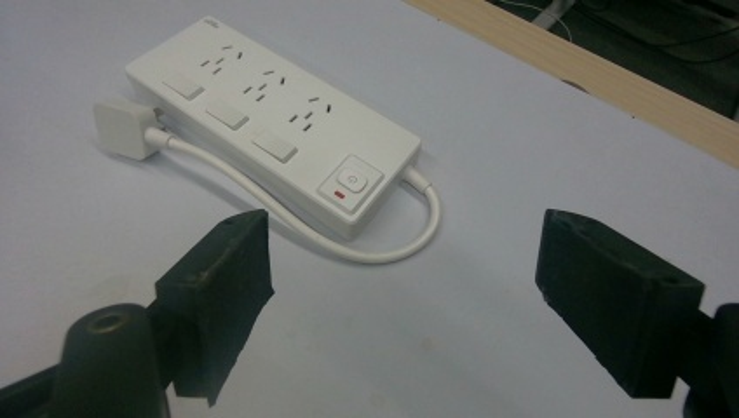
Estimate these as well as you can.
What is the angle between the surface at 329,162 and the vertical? approx. 88°
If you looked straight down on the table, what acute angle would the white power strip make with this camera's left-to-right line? approx. 35°
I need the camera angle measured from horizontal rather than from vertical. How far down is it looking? approx. 61°
